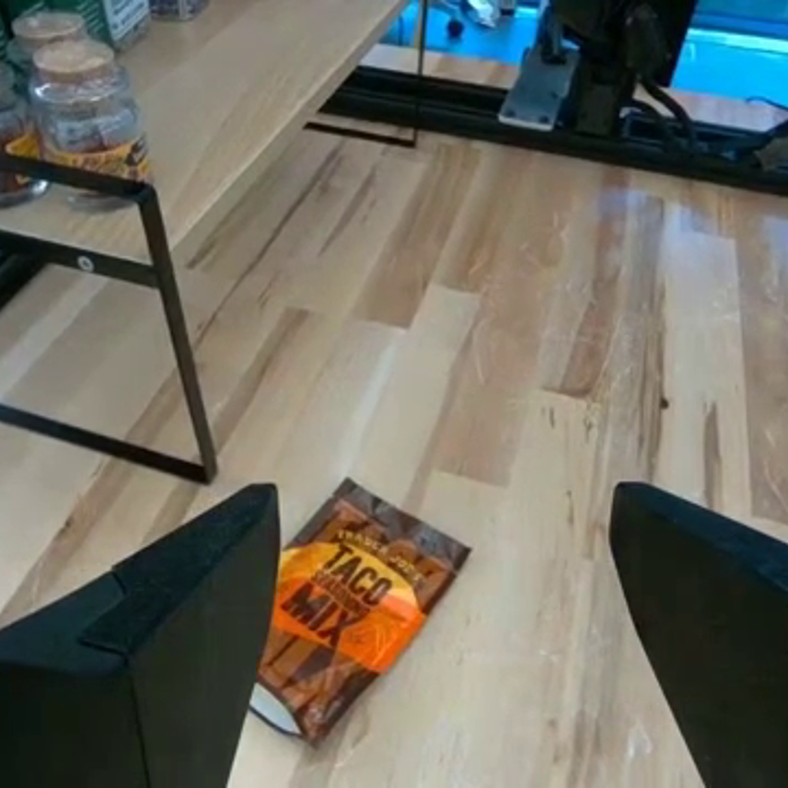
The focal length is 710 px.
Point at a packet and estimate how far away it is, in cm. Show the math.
Position in the image: (357, 607)
Edge pixels: (265, 719), (402, 513)
Span in the image = sqrt((402 - 265)**2 + (719 - 513)**2) = 247 px
Real span ~ 12.5 cm
Depth = focal length * real span / span in the image = 710 * 12.5 / 247 = 35.9 cm
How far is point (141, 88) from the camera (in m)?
0.390
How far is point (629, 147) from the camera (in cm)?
64.5
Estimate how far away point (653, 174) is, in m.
0.645
